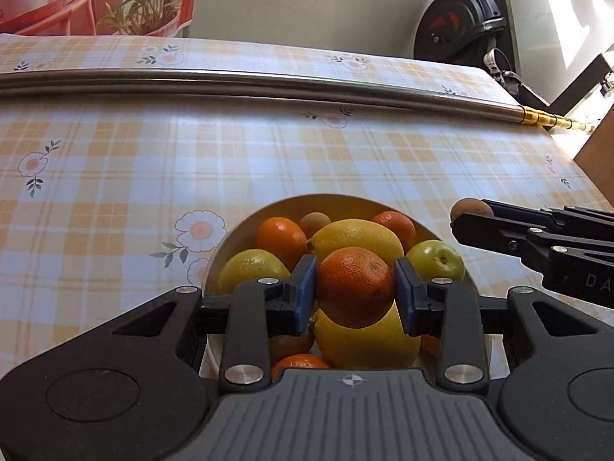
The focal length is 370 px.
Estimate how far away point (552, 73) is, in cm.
123.6
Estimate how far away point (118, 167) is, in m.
0.275
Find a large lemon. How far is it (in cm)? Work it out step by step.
Pixel: (364, 234)
Endpoints: (311, 237), (402, 246)
Span in the image = sqrt((402 - 311)^2 + (246 - 237)^2) = 91 px
Physical span: about 5.9 cm
Distance from the camera = focal length * physical span / span in the image = 370 * 5.9 / 91 = 24.0 cm
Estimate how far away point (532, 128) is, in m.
0.584
